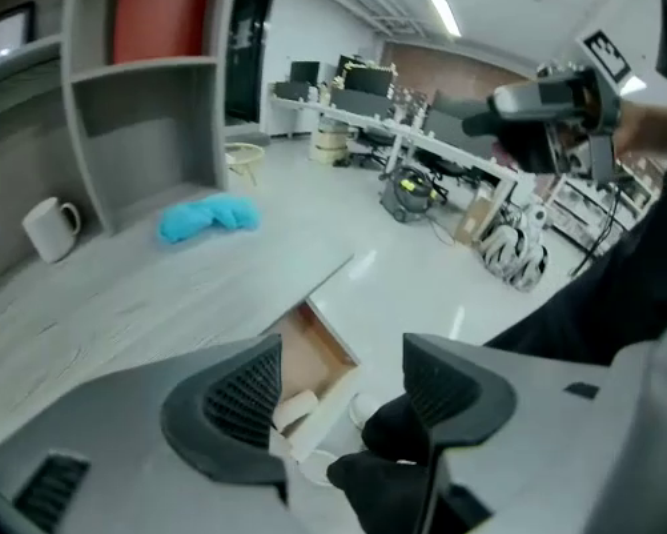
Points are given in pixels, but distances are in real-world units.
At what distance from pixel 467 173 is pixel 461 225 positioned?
0.851 m

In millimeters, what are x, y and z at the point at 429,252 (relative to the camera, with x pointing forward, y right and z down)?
(1571, 800, -109)

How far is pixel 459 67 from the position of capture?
2402 mm

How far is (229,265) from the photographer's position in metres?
0.279

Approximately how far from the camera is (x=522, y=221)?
55.78 inches

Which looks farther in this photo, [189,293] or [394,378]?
[394,378]

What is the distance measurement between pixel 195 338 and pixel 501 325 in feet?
5.394

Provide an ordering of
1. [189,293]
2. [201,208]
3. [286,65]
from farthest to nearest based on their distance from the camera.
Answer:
[286,65], [201,208], [189,293]

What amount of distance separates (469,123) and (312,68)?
10.339ft

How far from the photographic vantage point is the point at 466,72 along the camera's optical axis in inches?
94.72

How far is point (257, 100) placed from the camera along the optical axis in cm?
248.9

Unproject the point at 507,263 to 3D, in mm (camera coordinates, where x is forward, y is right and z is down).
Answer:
(1348, 1445, 11)

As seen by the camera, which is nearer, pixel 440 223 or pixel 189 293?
pixel 189 293

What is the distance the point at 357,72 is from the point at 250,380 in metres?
2.684

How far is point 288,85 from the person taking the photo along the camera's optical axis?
2211 millimetres

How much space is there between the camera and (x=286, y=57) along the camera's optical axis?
2.188 metres

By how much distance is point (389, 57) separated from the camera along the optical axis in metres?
2.929
